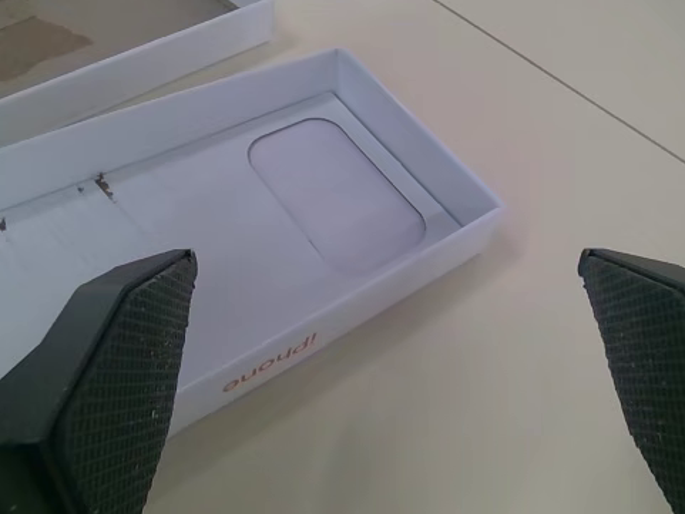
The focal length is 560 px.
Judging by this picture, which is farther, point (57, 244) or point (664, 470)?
point (57, 244)

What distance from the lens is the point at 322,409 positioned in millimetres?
166

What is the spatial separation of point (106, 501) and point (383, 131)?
0.637 feet

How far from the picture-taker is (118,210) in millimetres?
198

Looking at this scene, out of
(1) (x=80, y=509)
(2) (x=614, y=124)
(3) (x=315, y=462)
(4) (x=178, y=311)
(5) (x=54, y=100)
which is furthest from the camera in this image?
(2) (x=614, y=124)

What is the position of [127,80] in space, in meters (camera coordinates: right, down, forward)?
(-0.087, -0.072, 0.223)

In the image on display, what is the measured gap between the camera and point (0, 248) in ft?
0.595

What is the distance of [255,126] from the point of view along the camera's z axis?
232 millimetres

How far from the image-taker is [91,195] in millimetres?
199

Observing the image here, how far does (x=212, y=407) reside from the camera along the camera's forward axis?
0.518ft

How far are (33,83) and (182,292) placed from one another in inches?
7.26

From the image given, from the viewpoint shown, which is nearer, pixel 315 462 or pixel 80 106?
pixel 315 462

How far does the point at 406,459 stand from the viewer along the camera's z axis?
0.530ft

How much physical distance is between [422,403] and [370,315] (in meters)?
0.032

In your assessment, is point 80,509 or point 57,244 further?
point 57,244

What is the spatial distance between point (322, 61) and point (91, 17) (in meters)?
0.116

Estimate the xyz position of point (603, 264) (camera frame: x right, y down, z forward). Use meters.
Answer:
(0.044, 0.001, 0.094)

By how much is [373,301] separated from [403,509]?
0.060 metres

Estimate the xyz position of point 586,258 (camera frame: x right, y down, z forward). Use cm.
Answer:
(4.3, 0.0, 10.0)

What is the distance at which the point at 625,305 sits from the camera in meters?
0.087

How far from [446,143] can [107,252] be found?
144 mm

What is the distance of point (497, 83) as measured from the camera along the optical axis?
274 mm

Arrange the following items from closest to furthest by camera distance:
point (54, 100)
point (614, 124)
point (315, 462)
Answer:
point (315, 462) → point (54, 100) → point (614, 124)
